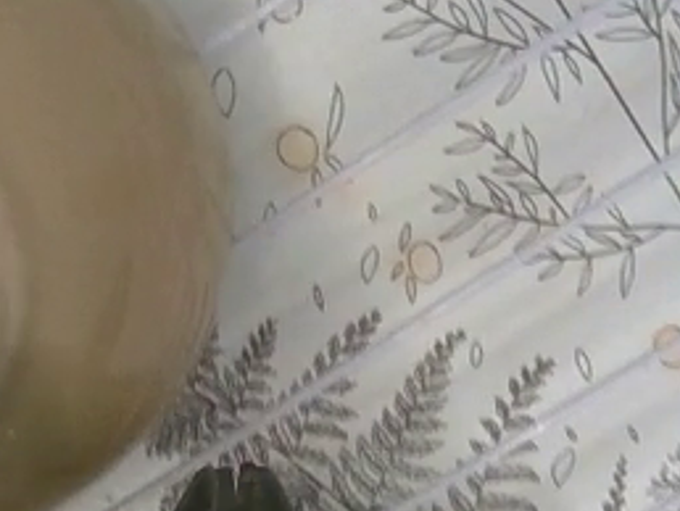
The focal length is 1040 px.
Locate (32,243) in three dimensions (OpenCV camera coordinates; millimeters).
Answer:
(-36, -1, 118)

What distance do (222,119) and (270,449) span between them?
0.220ft

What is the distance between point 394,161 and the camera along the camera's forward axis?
206 mm

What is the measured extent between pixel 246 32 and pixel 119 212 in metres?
0.08

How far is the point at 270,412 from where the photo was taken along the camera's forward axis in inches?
8.24

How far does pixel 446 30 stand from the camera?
0.20m

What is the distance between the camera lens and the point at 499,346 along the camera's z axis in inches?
8.45

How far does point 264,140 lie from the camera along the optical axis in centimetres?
20.2

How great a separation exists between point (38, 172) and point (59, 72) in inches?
0.54

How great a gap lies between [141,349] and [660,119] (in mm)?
125

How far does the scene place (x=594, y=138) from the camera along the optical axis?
0.693 feet

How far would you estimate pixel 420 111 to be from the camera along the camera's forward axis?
0.674 feet

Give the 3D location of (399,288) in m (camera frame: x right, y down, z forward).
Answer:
(0.012, 0.007, 0.210)

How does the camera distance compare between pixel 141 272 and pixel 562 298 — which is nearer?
pixel 141 272

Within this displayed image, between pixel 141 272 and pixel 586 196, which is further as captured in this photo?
pixel 586 196

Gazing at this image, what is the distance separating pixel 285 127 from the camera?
20.2 cm

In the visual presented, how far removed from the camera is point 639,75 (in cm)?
21.1

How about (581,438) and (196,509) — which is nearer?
(196,509)

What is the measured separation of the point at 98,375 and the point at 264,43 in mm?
91

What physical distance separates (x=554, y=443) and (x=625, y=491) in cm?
2.0

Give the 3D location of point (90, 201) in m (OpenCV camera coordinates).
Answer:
(-0.030, -0.006, 0.124)
